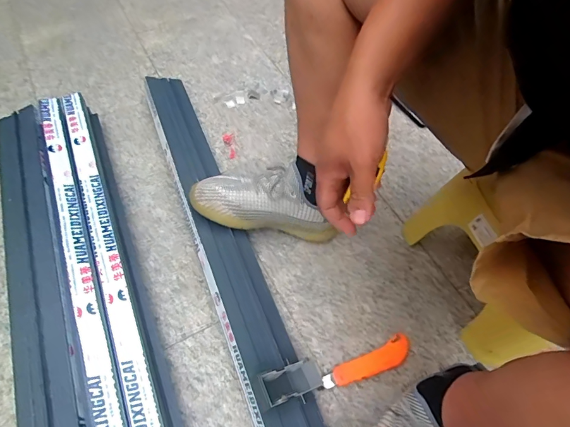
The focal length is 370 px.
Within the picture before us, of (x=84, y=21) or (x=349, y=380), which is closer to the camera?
(x=349, y=380)

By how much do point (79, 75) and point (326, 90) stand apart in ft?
2.68

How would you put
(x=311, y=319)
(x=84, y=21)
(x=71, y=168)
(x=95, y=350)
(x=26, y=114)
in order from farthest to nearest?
(x=84, y=21)
(x=26, y=114)
(x=71, y=168)
(x=311, y=319)
(x=95, y=350)

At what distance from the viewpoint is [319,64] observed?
0.52 meters

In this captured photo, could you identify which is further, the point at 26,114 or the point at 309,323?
the point at 26,114

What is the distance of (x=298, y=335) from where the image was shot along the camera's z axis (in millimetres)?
636

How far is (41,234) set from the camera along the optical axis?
0.70 m

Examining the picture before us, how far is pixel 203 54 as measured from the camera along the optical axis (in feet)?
3.48

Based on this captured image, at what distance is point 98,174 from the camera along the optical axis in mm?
709

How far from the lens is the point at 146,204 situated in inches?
30.62

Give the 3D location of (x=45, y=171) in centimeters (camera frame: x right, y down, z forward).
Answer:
(-48.3, -8.5, 75.5)

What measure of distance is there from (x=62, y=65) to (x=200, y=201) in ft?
2.36

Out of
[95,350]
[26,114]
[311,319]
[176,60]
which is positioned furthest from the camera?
[176,60]

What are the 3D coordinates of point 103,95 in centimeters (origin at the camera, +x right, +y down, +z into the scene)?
(-47.2, -30.8, 97.3)

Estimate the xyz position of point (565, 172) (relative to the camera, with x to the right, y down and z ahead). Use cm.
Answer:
(24.9, -3.7, 33.3)

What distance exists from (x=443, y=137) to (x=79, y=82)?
946 millimetres

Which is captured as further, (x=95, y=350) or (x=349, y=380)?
(x=349, y=380)

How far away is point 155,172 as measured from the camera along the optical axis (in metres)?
0.83

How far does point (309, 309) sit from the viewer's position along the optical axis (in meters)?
0.66

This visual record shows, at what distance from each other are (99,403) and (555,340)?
1.707 ft

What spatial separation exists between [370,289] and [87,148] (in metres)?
0.61

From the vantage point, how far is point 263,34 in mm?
1126

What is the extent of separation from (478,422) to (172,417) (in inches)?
16.59
